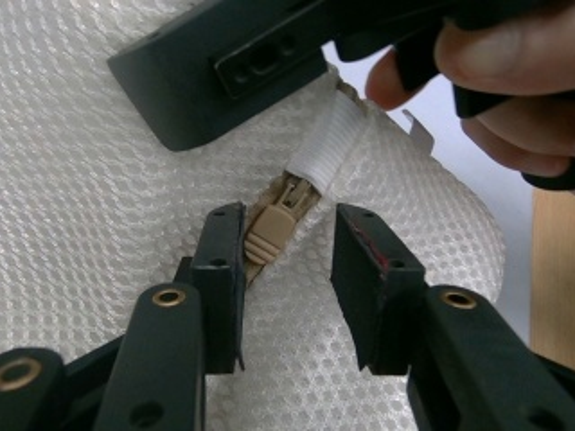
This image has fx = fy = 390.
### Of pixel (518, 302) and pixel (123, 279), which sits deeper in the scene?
Pixel (518, 302)

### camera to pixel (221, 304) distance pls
7.0 centimeters

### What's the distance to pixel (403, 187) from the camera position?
13.2 centimeters

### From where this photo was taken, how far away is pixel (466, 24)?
7.0 centimeters

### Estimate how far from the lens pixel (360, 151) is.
12.8 centimeters

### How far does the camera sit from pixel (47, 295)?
12.2 centimeters

